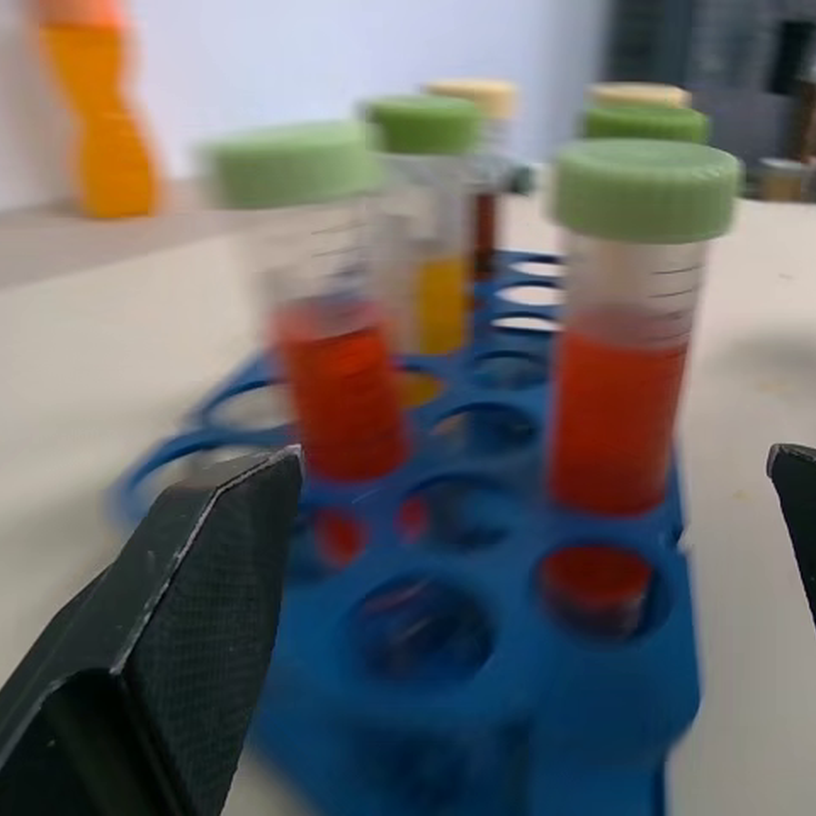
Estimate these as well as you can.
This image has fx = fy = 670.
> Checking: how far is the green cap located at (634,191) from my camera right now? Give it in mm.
114 millimeters
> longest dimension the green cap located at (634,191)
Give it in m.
0.032 meters
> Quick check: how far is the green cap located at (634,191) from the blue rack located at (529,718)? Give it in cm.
8.8 centimeters
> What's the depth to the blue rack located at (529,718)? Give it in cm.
10.5 centimeters
